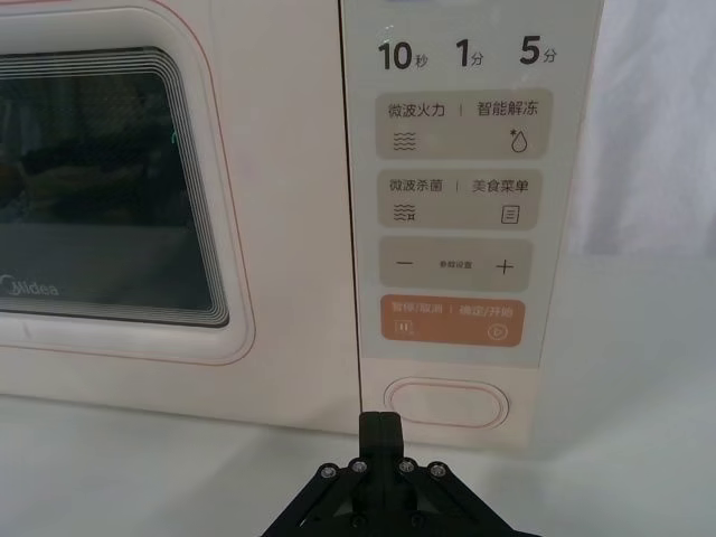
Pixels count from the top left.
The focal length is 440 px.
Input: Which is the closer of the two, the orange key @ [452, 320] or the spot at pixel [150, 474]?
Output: The orange key @ [452, 320], by the look of it.
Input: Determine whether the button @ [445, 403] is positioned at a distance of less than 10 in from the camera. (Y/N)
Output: Y
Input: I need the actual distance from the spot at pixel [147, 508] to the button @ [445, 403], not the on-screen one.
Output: It comes to 5.9 in.
